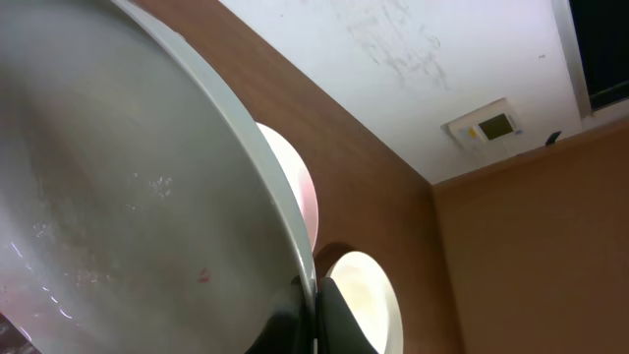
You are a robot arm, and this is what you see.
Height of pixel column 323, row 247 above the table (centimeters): 0.0
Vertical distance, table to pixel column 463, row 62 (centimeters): 23.2
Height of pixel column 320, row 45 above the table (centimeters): 6.4
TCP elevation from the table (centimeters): 21.5
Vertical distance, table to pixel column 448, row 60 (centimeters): 21.4
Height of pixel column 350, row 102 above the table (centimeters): 2.0
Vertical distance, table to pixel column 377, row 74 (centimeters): 10.1
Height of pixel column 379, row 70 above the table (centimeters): 11.0
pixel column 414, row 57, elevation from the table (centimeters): 17.0
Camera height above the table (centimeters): 28.2
